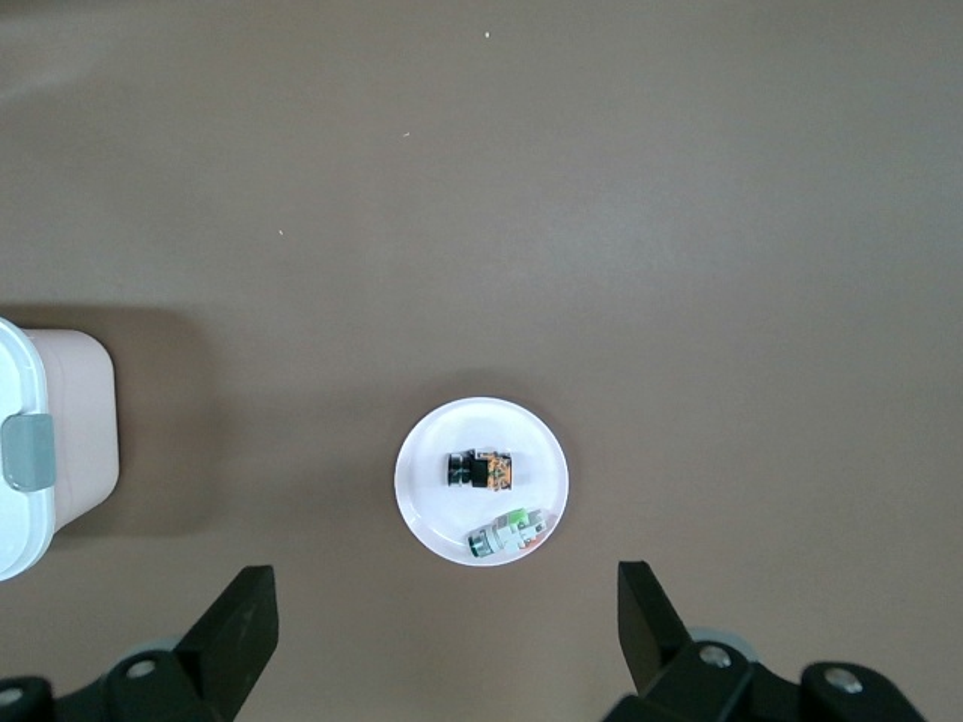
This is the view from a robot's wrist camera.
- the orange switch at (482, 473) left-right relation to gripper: right
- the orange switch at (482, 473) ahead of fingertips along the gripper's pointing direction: 429 mm
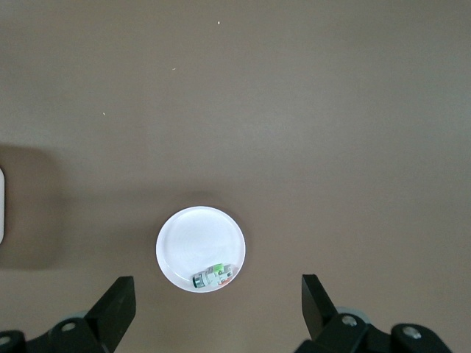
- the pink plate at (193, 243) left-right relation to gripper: left
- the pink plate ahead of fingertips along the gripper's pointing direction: 425 mm
